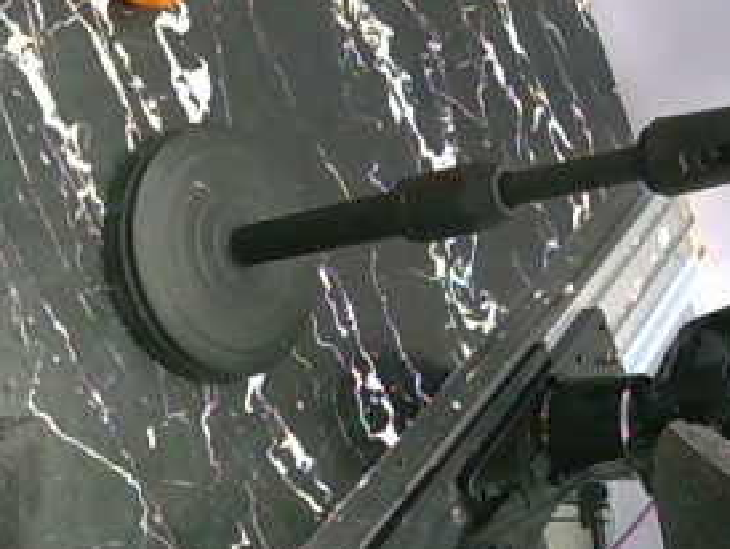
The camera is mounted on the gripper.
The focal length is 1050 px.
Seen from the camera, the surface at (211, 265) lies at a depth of 43.0 centimetres.
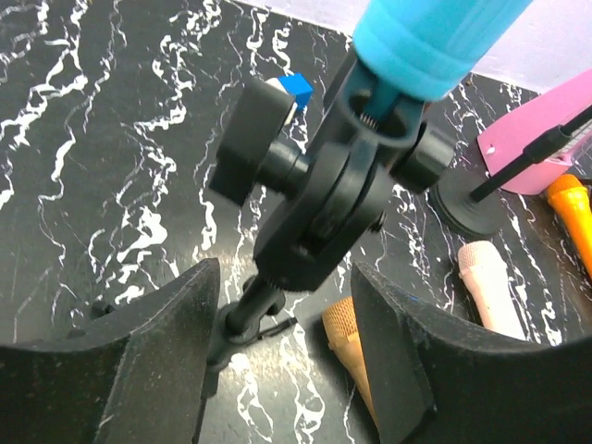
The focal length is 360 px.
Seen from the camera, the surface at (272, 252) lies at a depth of 7.9 centimetres.
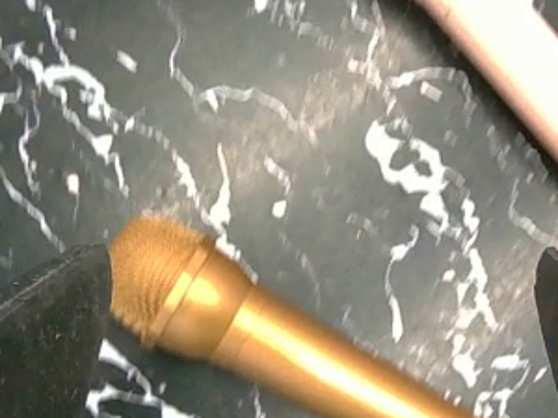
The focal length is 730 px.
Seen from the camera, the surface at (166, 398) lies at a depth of 31.8 centimetres.
